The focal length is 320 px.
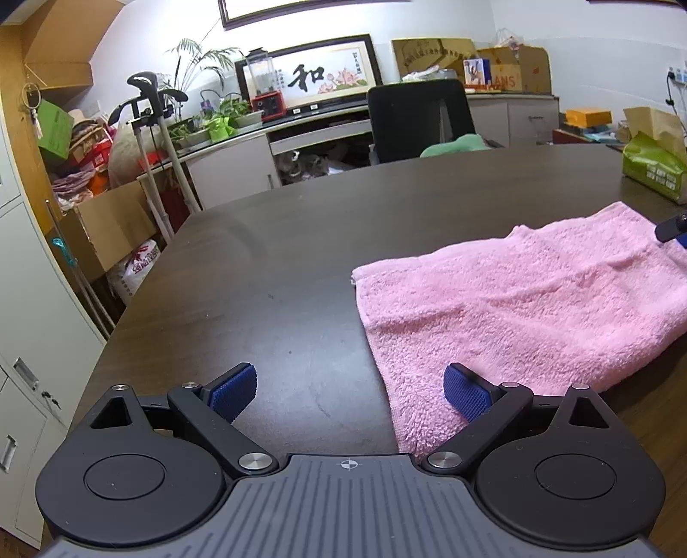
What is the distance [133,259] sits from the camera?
1.242 metres

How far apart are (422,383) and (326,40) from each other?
2.064 m

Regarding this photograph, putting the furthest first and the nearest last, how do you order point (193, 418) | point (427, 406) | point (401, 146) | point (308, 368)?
point (401, 146)
point (308, 368)
point (427, 406)
point (193, 418)

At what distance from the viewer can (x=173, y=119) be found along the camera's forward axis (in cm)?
144.4

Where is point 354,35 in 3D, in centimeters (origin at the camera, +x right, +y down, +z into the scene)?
(2.0, -155.1, 150.2)

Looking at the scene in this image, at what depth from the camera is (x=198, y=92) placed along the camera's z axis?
1438 millimetres

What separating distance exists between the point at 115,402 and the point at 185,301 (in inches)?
9.20

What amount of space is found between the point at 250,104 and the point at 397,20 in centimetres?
109.4

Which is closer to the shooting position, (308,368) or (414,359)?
(414,359)

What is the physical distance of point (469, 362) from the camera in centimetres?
15.2

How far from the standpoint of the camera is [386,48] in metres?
1.570

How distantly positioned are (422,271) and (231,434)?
0.608ft

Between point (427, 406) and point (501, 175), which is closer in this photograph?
point (427, 406)

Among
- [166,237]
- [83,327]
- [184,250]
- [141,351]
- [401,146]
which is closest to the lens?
[141,351]

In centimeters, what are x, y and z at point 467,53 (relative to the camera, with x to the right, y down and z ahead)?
(76.8, -156.5, 158.8)

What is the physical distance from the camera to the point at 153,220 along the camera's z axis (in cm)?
142.3

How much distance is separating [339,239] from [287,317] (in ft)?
0.394

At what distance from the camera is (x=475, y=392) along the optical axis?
10.8 cm

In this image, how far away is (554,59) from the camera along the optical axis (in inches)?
46.61

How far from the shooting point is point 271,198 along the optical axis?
0.496 metres

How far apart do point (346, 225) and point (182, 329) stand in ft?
0.665

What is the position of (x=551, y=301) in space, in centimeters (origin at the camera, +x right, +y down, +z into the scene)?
(12.4, 0.7, 17.0)

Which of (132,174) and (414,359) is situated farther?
(132,174)
